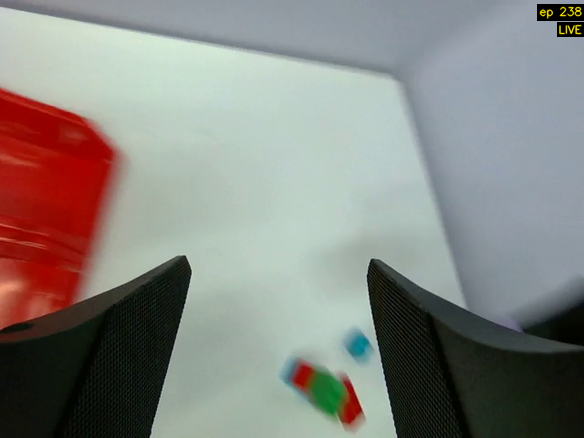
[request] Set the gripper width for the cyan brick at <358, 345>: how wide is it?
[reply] 3.7 cm
